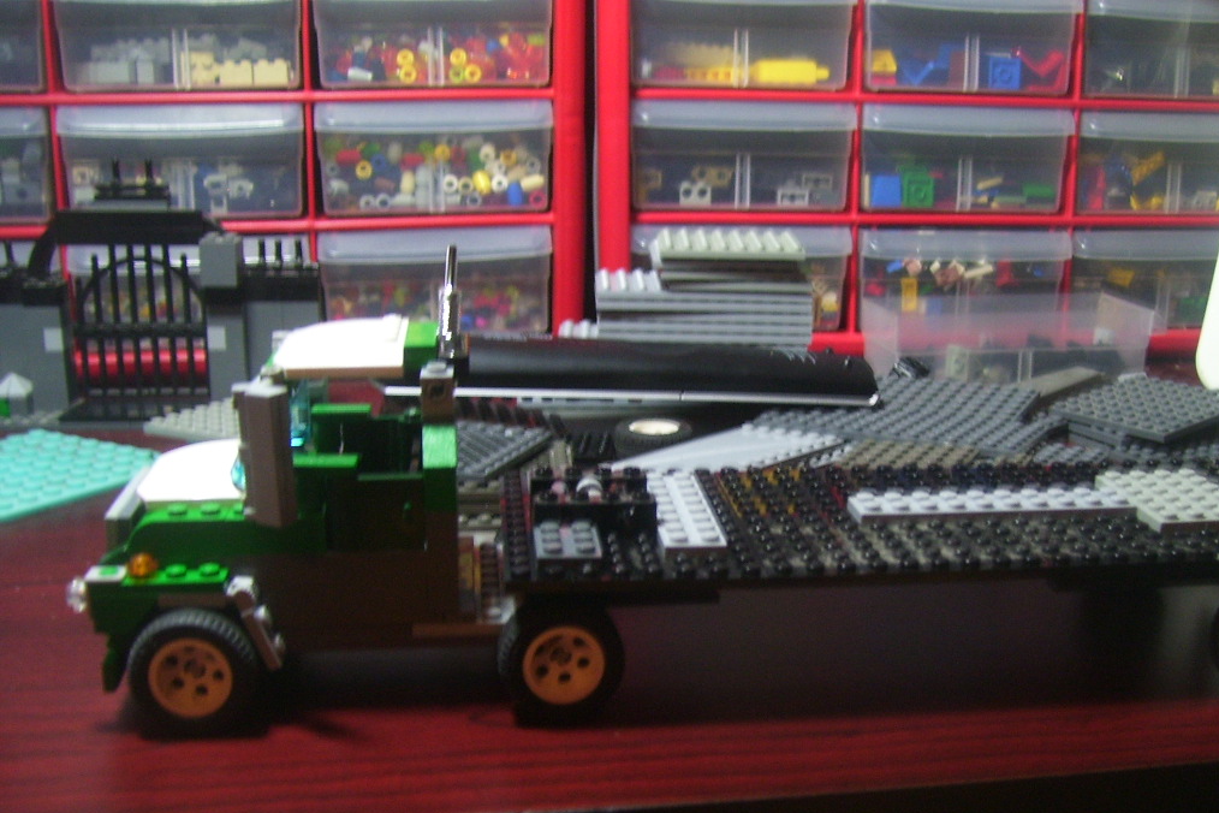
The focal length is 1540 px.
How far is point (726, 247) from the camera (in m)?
0.701
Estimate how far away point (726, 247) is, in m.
0.701
